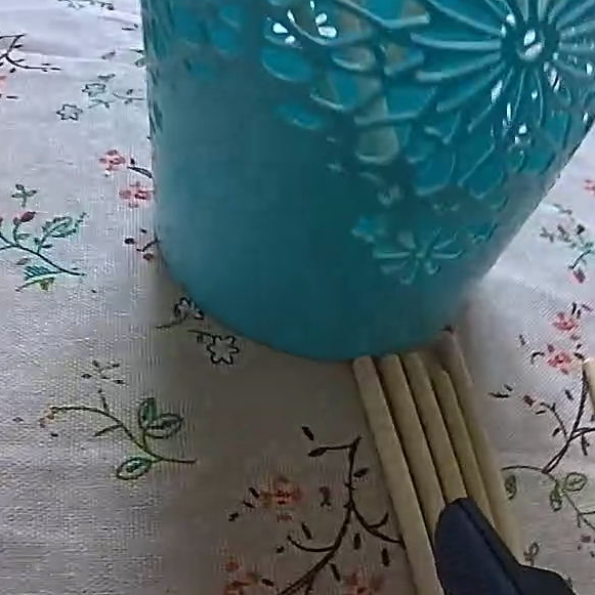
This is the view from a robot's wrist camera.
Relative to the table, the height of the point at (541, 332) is 0.0 centimeters.
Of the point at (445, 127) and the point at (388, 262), the point at (445, 127) is higher.
